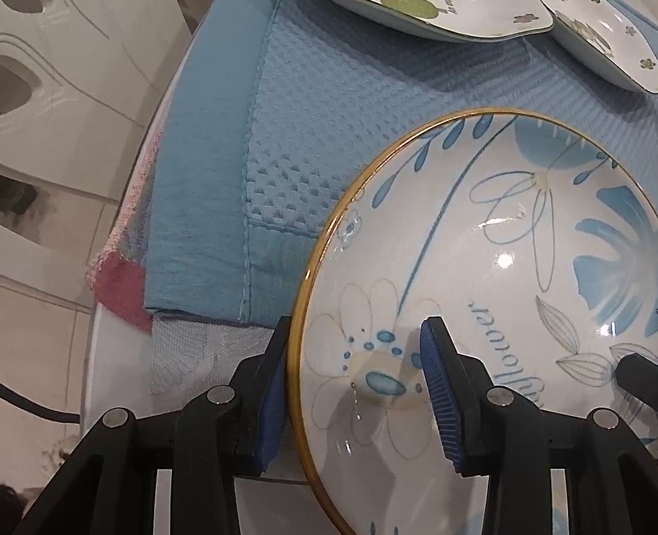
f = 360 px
Estimate how far the point at (148,332) lies from the point at (443,167) in the physical scene. Report lengths in cm. No need to be exact. Tell me briefly.
Answer:
They're about 12 centimetres apart.
In this picture, how far from the camera is the point at (550,296)? Report lengths in cm. No need to be exact. Tell me briefly.
Answer:
13 centimetres.
depth from camera for the point at (326,28)
Report lengths in cm. No need to be exact. Tell me briefly.
Answer:
Estimated at 16 centimetres.
please estimate depth for the point at (454,220)
Report lengths in cm. No need to be exact. Tell me briefly.
Answer:
Roughly 13 centimetres.
How far are the point at (454,220) and the point at (104,339) from each other? Report lengths in cm. No need to be exact. Tell me briefly.
Answer:
Close to 14 centimetres.
dist the point at (117,274) to the point at (326,28)? Report lengths in cm. No need to be exact. Tell me briefly.
Answer:
Looks like 15 centimetres.
At what distance from the camera does the point at (104,339) appear? Report lengths in cm. No need to be exact. Tell me briefly.
Answer:
Close to 11 centimetres.
